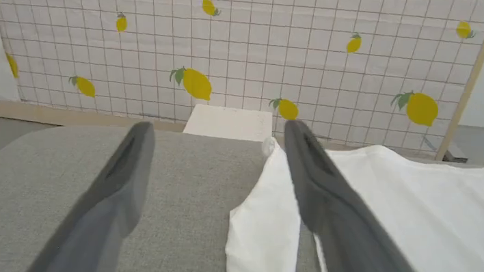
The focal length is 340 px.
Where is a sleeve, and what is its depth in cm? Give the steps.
Pixel: (259, 257)
Edges: (225, 254), (297, 257)
Span in the image = √((297 − 225)² + (257 − 254)²) = 72 px
Actual span ≈ 5.6 cm
Distance from the camera = focal length × actual span ÷ span in the image = 340 × 5.6 ÷ 72 = 26.4 cm
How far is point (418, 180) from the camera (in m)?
0.356
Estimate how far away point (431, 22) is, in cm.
76.2
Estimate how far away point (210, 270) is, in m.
0.254
